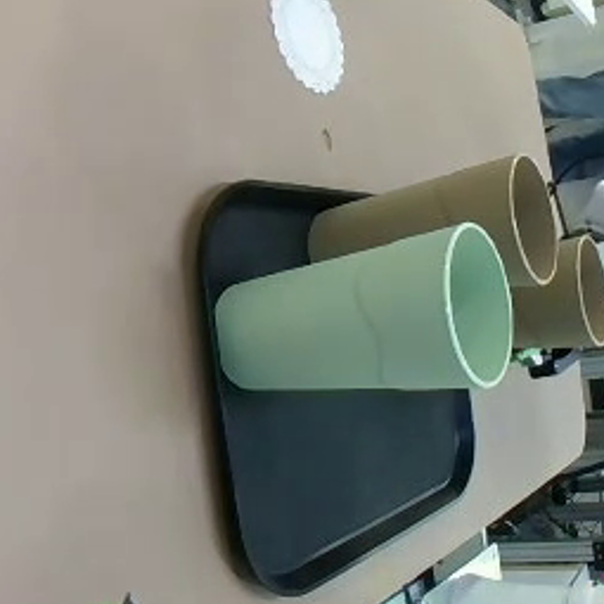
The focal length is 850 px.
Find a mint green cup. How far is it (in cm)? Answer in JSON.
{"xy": [408, 313], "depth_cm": 42.0}
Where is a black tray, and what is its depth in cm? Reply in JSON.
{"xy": [335, 472], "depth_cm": 59.1}
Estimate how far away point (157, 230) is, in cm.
47.5
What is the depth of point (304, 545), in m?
0.548
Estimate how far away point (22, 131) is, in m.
0.398
